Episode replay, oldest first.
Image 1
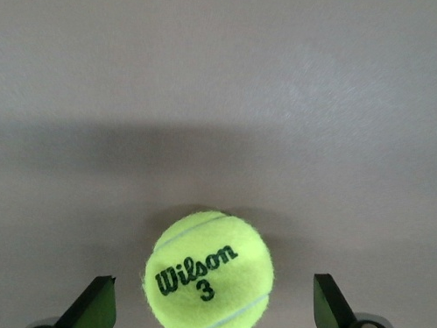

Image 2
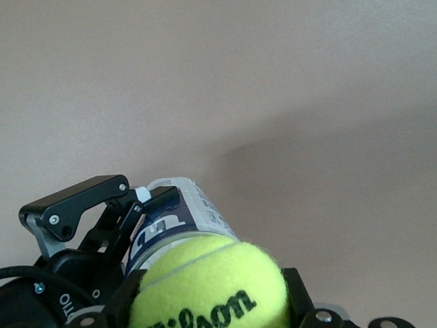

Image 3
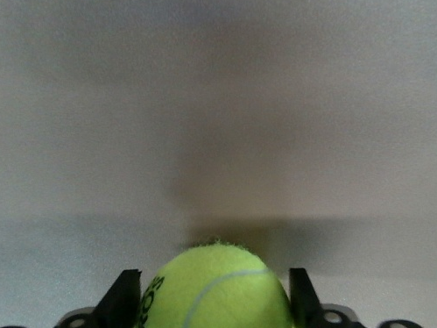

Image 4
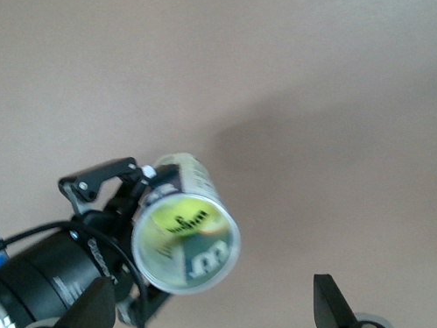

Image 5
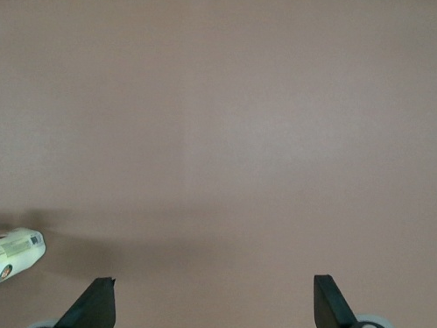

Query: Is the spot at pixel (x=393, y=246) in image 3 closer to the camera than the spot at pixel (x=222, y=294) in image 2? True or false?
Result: false
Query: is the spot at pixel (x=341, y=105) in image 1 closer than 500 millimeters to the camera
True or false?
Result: true
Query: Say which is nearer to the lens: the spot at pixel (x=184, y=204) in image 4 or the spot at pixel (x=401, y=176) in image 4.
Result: spot at pixel (x=184, y=204) in image 4
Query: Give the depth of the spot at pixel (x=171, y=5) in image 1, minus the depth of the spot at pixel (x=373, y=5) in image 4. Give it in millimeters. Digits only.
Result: -205
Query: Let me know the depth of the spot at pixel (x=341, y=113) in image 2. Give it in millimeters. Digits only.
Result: 383
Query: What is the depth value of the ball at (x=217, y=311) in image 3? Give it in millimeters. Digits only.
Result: 119
